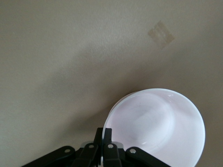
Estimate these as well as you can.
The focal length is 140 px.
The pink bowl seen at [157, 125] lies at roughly 0.181 m from the camera.
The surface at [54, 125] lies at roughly 0.179 m from the camera.
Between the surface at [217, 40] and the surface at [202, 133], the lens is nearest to the surface at [202, 133].
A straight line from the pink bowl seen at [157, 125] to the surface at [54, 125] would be 0.137 m long.
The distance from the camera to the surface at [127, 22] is 0.162 m.
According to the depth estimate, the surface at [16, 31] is 0.158 m from the camera.
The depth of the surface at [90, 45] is 0.164 m.
